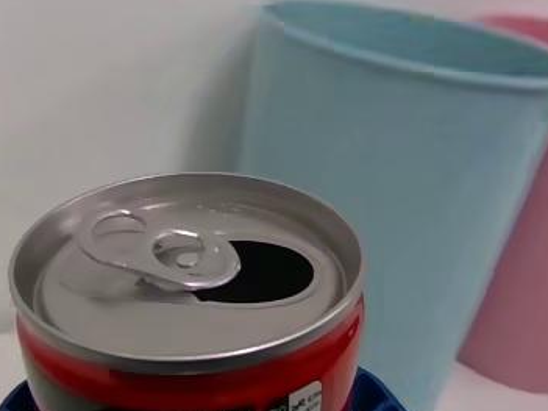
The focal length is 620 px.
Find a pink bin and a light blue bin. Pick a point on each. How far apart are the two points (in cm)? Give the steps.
Pink bin: pixel (530, 319), depth ≈ 39.7 cm
Light blue bin: pixel (431, 152), depth ≈ 26.7 cm
Gap in the image plane ≈ 15.3 cm
Depth gap = 39.7 - 26.7 = 13.0 cm
Distance = √(gap in the image plane² + depth gap²) = √(15.3² + 13.0²) = 20.1 cm
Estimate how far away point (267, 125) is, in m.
0.306
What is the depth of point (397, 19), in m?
0.382
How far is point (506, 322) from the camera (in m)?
0.404
